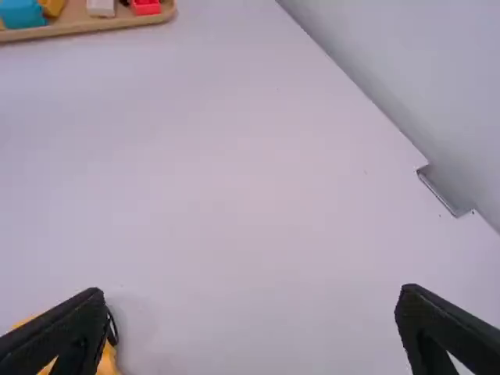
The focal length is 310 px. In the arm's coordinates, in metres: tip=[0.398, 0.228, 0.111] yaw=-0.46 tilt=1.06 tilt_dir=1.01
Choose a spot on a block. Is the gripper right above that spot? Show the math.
Block: pixel (103, 11)
Where the gripper would land: (220, 355)
Gap right in the picture ≈ -0.170 m
Gap up in the picture ≈ 0.384 m
Picture right, in the arm's axes = (cos(yaw), sin(yaw)) = (cos(-0.46), sin(-0.46)) = (0.896, -0.444)
Picture up, in the arm's axes = (-sin(yaw), cos(yaw)) = (0.444, 0.896)
Move = gap right × picture right + gap up × picture up = -0.170 × (0.896, -0.444) + 0.384 × (0.444, 0.896) = (0.018, 0.420) m
New position = tip + move = (0.398, 0.228) + (0.018, 0.420) = (0.416, 0.648) m
Distance to move = √(0.018² + 0.420²) = 0.420 m
Lined up (within 0.02 m)? 0.420 ≥ 0.02, so no
